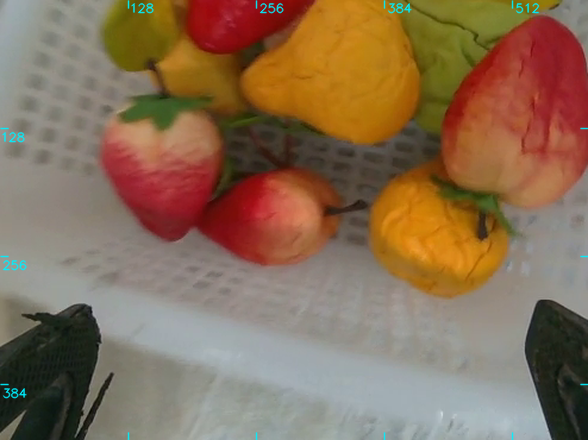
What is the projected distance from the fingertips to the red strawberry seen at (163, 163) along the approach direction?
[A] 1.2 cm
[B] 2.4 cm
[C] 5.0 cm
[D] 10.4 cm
D
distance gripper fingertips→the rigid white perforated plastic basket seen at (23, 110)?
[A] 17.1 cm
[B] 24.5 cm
A
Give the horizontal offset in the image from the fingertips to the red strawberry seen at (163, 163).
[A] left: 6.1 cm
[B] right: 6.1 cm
A
